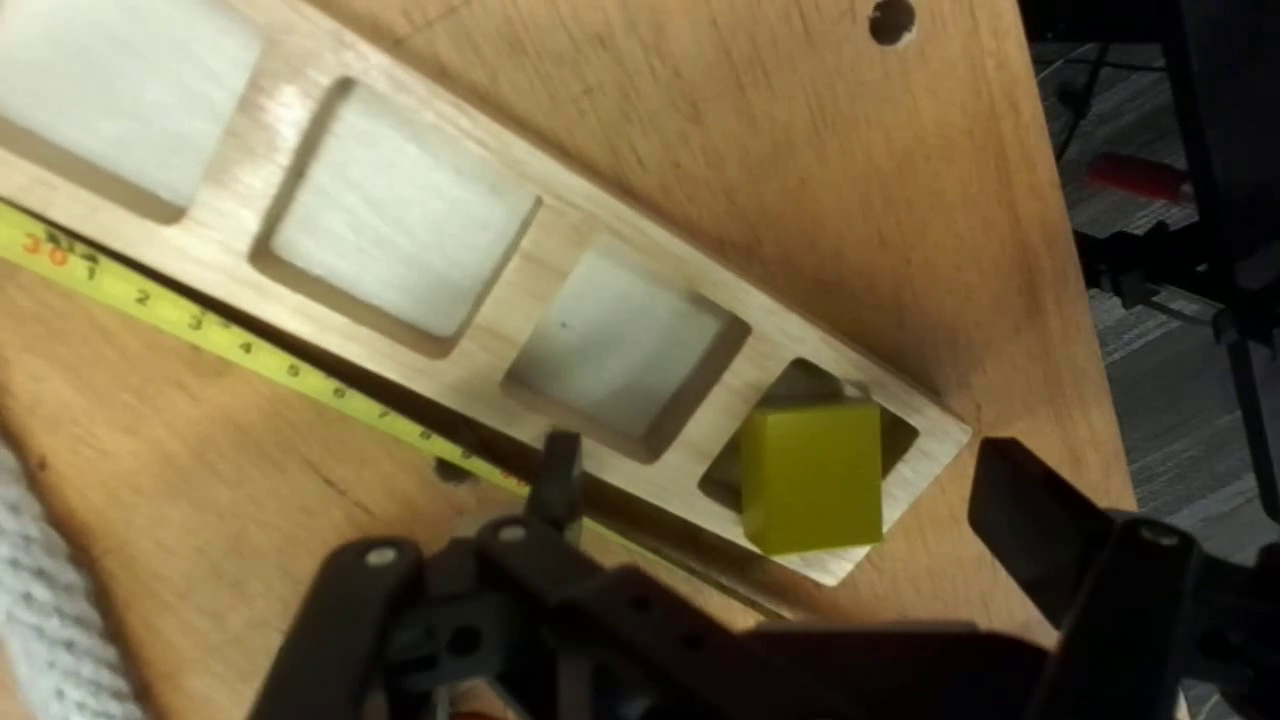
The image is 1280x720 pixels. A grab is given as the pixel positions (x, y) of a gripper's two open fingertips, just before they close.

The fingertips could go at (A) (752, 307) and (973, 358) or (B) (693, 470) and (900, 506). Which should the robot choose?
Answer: B

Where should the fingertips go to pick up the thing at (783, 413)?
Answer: [[697, 472], [912, 454]]

